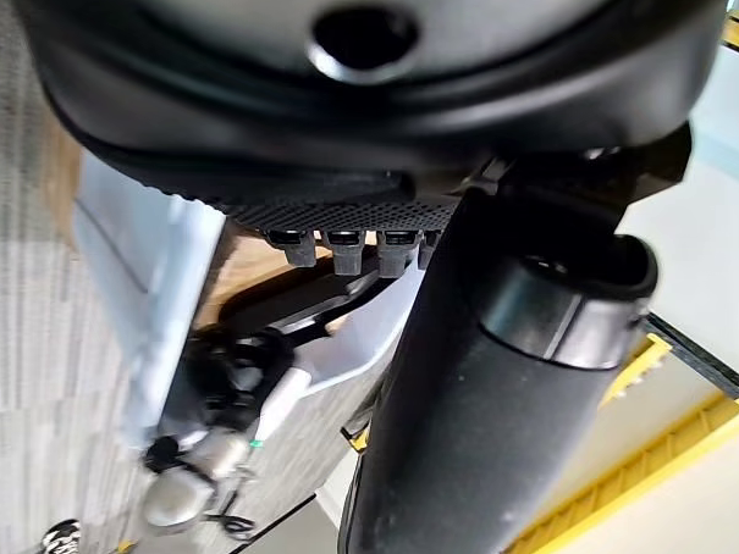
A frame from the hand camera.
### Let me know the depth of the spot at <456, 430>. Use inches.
2.8

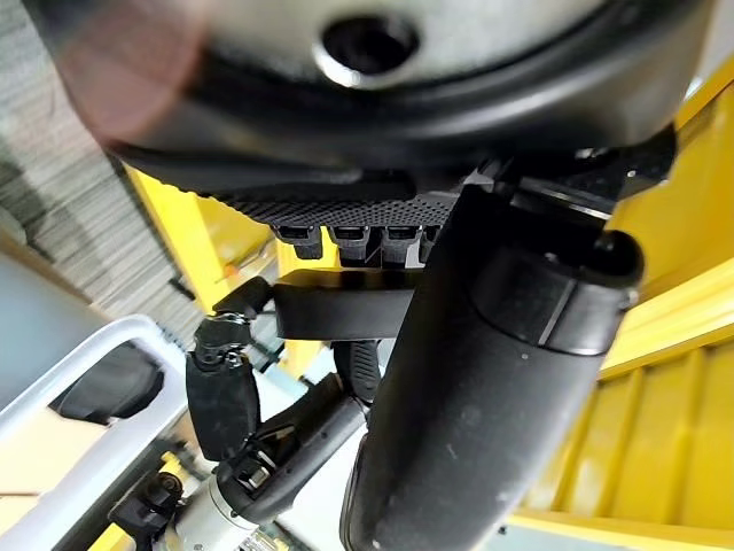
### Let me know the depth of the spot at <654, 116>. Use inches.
1.9

